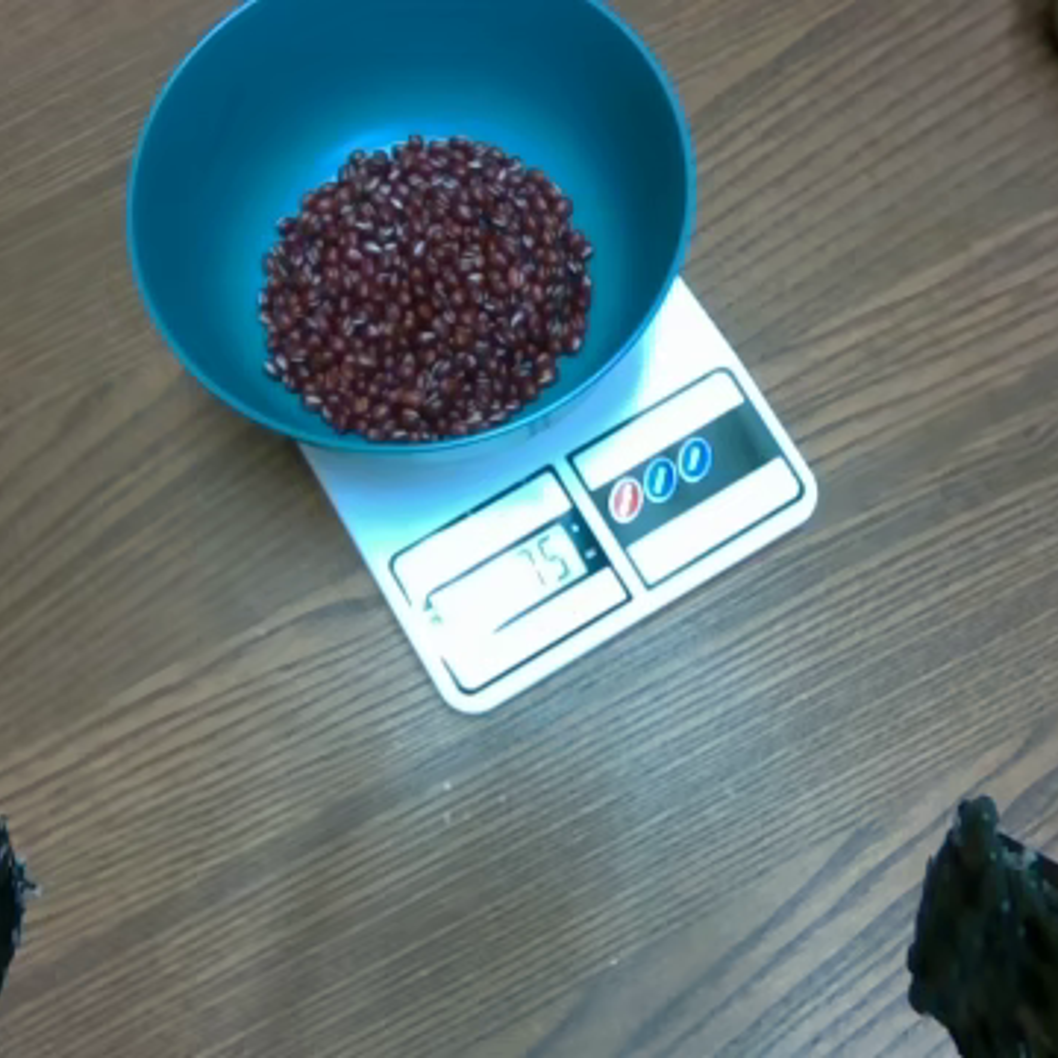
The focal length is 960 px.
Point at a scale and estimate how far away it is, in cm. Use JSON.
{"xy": [533, 533], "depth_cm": 33.6}
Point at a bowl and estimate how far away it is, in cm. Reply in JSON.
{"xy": [318, 77], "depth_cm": 32.4}
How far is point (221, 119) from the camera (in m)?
0.31
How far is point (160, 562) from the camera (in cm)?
36.1
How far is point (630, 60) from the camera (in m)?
0.29
